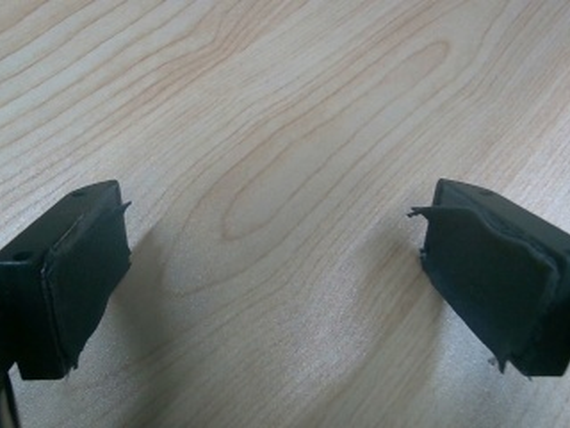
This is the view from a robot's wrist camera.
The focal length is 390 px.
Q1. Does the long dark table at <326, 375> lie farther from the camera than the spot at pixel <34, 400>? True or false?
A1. can't see any long dark table

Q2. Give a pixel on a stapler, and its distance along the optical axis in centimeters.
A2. not found

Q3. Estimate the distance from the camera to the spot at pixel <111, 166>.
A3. 11.0 cm

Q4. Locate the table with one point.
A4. <246, 107>

